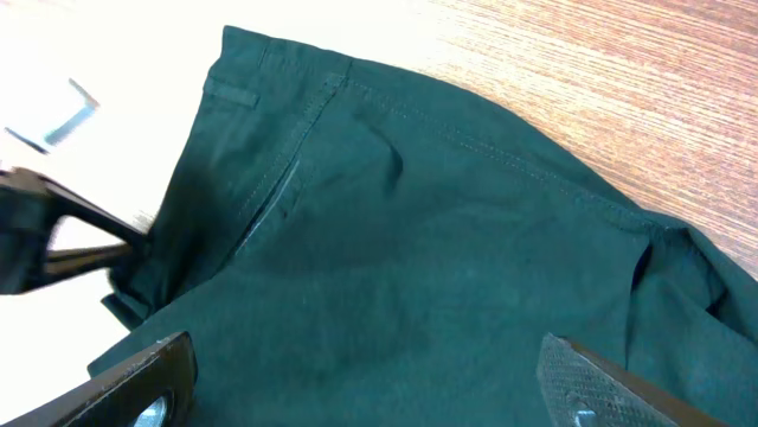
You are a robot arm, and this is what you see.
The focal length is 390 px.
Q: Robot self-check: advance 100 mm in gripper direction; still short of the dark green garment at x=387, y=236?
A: yes
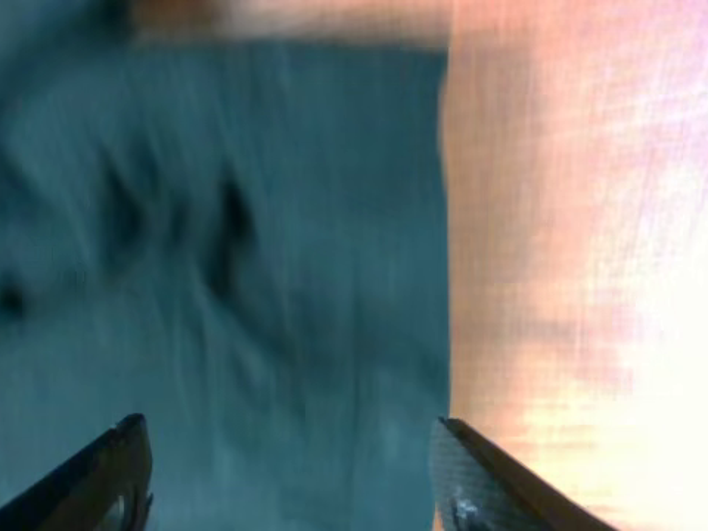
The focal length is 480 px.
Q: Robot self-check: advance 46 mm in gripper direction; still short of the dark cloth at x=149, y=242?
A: yes
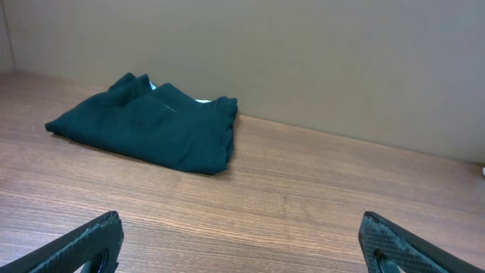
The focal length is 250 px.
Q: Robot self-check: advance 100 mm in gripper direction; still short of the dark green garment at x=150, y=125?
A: yes
